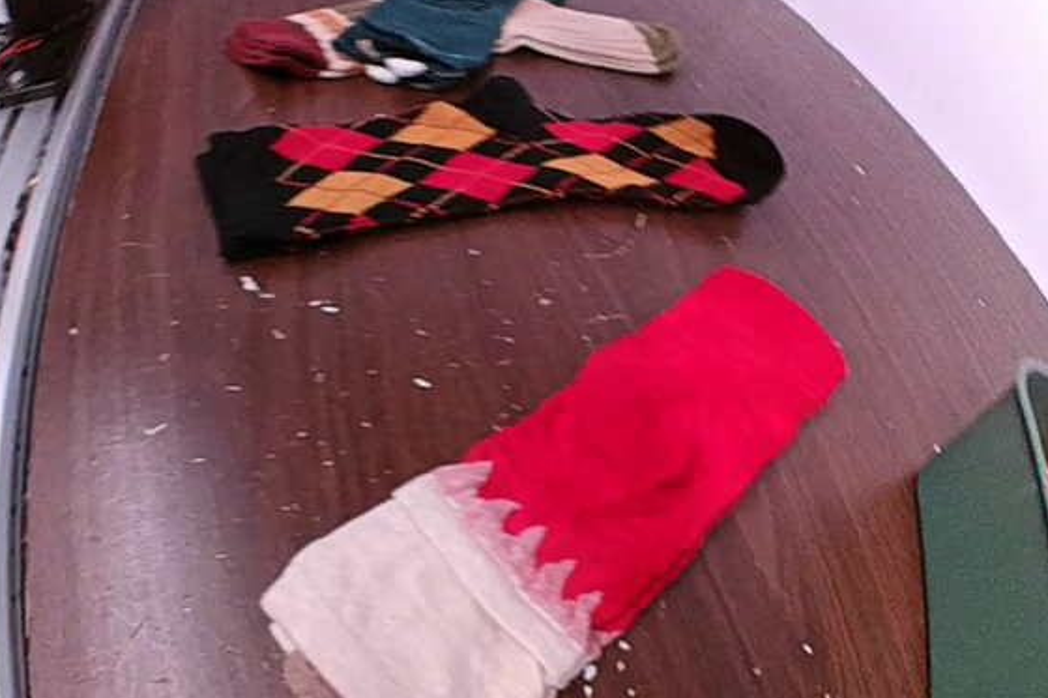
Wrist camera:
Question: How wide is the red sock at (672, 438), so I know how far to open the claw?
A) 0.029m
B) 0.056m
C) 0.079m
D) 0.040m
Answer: C

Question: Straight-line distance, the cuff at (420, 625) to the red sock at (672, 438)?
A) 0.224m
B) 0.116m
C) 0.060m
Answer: B

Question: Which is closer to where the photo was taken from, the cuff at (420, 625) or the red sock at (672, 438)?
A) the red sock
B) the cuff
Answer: B

